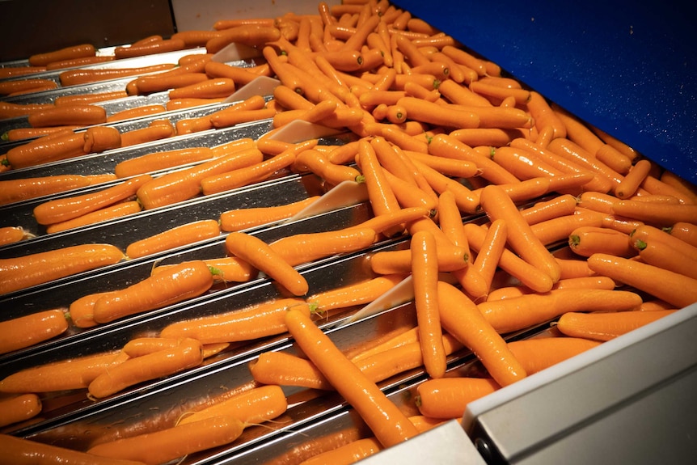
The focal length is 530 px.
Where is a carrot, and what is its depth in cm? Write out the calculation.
Position in the image: (553, 306)
Endpoints: (483, 314), (639, 295)
Size in the image = √((639 - 483)² + (314 - 295)²) = 157 px
Physical size ≈ 15.5 cm
Depth = focal length × physical size / size in the image = 530 × 15.5 / 157 = 52.3 cm
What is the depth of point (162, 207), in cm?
64.7
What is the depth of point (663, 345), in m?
0.361
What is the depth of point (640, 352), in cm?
35.8
